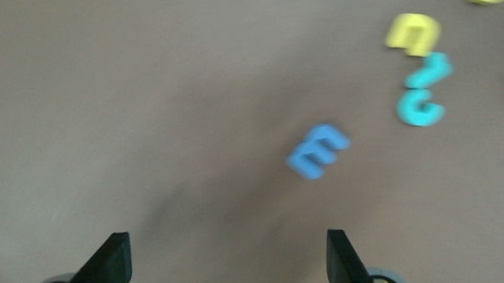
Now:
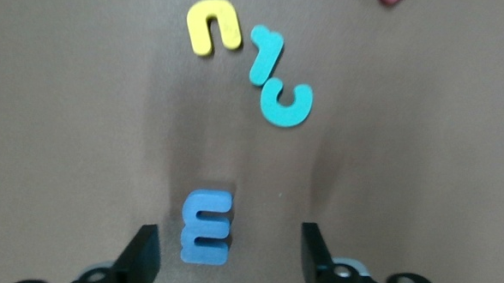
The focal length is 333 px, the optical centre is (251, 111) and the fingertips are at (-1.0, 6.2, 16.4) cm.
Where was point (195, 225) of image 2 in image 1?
[312, 145]
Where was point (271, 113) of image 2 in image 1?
[401, 107]
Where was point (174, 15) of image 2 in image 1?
[390, 10]
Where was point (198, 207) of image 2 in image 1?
[322, 136]
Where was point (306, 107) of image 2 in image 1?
[429, 119]
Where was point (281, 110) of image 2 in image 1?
[409, 110]
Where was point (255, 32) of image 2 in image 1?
[433, 54]
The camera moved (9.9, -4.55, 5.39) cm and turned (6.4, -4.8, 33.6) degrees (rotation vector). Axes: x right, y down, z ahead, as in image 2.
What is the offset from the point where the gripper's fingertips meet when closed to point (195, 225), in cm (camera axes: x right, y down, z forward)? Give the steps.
Same point in image 1: (312, 145)
Lens distortion: small
Corrected for the turn = (312, 145) rotated by (-6.4, 4.8, -33.6) degrees = (360, 133)
Shift in x = 360 - 195 = 165 px
Pixels from centre = 360 - 251 = 109 px
Depth = (focal length * move right - pixels from centre * move ahead) / shift = (333 * 9.9 - 109 * 5.39) / 165 = (3296.7 - 587.51) / 165 = 2709.19 / 165 = 16.4 cm
Right of the camera = (x - centre x) * depth / focal length = (195 - 251) * 16.4 / 333 = -2.8 cm
Down from the camera = (y - centre y) * depth / focal length = (225 - 111) * 16.4 / 333 = 5.6 cm
From the fingertips = (right, down, depth) - fingertips = (-2.8, 5.6, 16.4) - (-1.0, 6.2, 16.4) = (-1.8, -0.6, 0.0) cm
Would the fingertips close on that exact spot? yes
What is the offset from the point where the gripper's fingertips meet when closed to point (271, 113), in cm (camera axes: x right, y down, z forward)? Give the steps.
Same point in image 1: (401, 107)
Lens distortion: small
Corrected for the turn = (401, 107) rotated by (-6.4, 4.8, -33.6) degrees = (415, 50)
Shift in x = 415 - 271 = 144 px
Pixels from centre = 415 - 251 = 164 px
Depth = (focal length * move right - pixels from centre * move ahead) / shift = (333 * 9.9 - 164 * 5.39) / 144 = (3296.7 - 883.96) / 144 = 2412.74 / 144 = 16.8 cm
Right of the camera = (x - centre x) * depth / focal length = (271 - 251) * 16.8 / 333 = 1.0 cm
Down from the camera = (y - centre y) * depth / focal length = (113 - 111) * 16.8 / 333 = 0.1 cm
From the fingertips = (right, down, depth) - fingertips = (1.0, 0.1, 16.8) - (-1.0, 6.2, 16.4) = (2.0, -6.1, 0.4) cm
Would the fingertips close on that exact spot? no
